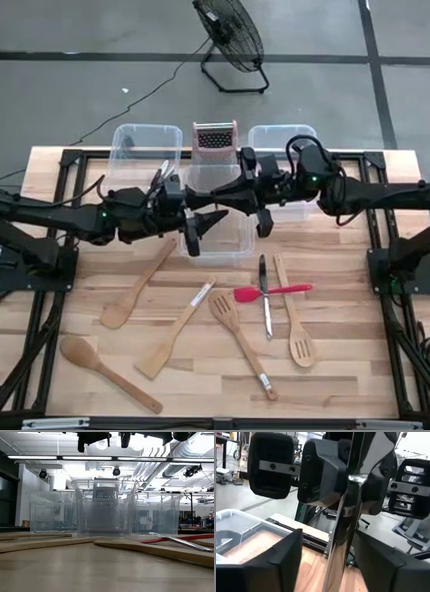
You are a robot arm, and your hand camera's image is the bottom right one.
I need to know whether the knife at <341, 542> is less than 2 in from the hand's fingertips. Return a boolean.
true
